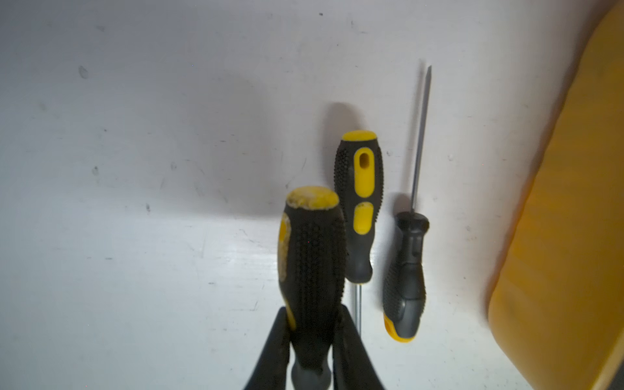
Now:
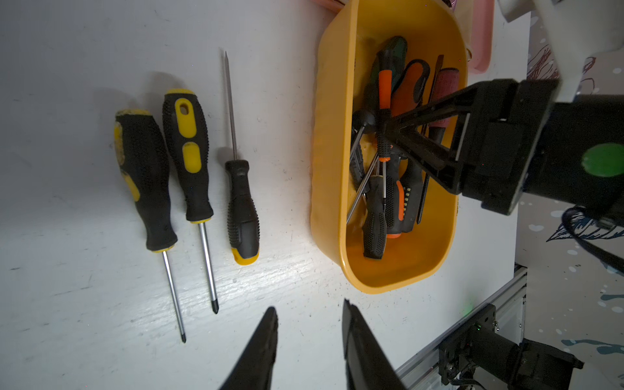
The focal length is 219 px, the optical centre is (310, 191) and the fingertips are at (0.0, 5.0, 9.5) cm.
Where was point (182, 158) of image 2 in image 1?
[352, 219]
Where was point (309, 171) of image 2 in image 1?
[506, 232]
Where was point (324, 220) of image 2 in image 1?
[527, 322]
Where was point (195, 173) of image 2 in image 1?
[363, 234]
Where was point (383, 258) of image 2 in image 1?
out of view
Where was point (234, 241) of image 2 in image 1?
[393, 314]
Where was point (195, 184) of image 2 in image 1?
[360, 243]
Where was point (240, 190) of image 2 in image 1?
[411, 257]
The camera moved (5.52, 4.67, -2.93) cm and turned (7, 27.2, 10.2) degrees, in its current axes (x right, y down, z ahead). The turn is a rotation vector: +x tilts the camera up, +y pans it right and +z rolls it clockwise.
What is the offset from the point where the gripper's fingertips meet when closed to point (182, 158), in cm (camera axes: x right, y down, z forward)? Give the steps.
Match in image 1: (352, 219)
Lens distortion: small
Without the rotation = (352, 219) rotated by (-7, -27.2, -10.2) degrees = (253, 249)
Shift in y = 249 - 158 = 91 px
Pixels from centre = 249 - 191 = 58 px
Depth = (focal length * move down - pixels from centre * move ahead) / shift = (219 * 4.67 - 58 * (-2.93)) / 91 = (1022.73 - (-169.94)) / 91 = 1192.67 / 91 = 13.1 cm
Right of the camera: about -7.7 cm
Down from the camera: about -1.8 cm
Offset = (right, down, depth) - fingertips = (-7.7, -1.8, 13.1) - (0.0, 5.0, 9.5) = (-7.7, -6.8, 3.6) cm
Between the fingers? no
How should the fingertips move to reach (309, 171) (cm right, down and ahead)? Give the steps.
Match in image 1: (506, 232)
Lens distortion: small
Without the rotation = (506, 232) rotated by (-7, -27.2, -10.2) degrees = (374, 228)
Shift in x = 374 - 309 = 65 px
Pixels from centre = 374 - 310 = 64 px
Depth = (focal length * move right - pixels from centre * move ahead) / shift = (219 * 5.52 - 64 * (-2.93)) / 65 = (1208.88 - (-187.52)) / 65 = 1396.4 / 65 = 21.5 cm
Right of the camera: about -0.1 cm
Down from the camera: about -1.8 cm
Offset = (right, down, depth) - fingertips = (-0.1, -1.8, 21.5) - (0.0, 5.0, 9.5) = (-0.1, -6.8, 12.0) cm
Between the fingers? no
